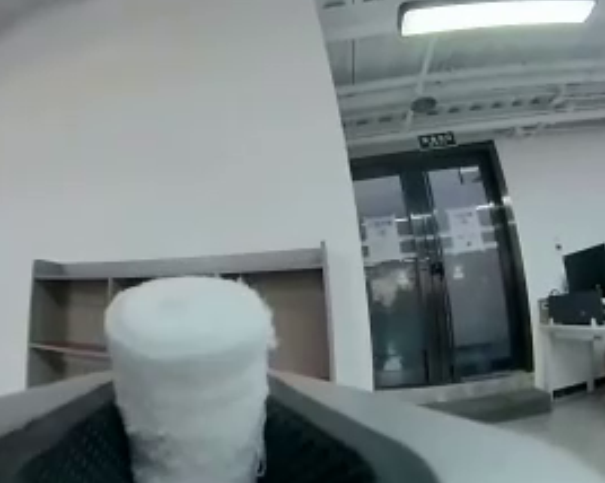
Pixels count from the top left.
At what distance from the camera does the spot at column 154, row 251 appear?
The spot at column 154, row 251 lies at roughly 96.2 centimetres from the camera.

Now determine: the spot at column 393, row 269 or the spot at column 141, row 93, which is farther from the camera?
Out of the spot at column 393, row 269 and the spot at column 141, row 93, the one further from the camera is the spot at column 393, row 269.

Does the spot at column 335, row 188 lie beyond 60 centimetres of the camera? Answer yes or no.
yes

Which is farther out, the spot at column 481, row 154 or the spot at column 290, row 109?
Looking at the spot at column 481, row 154 and the spot at column 290, row 109, the one further back is the spot at column 481, row 154.

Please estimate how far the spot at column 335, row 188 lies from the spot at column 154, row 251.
distance from the spot at column 335, row 188 to the spot at column 154, row 251 is roughly 56.4 centimetres

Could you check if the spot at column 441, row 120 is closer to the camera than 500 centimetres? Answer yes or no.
yes

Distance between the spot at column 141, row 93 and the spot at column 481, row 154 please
The Euclidean distance from the spot at column 141, row 93 to the spot at column 481, row 154 measures 393.1 centimetres.

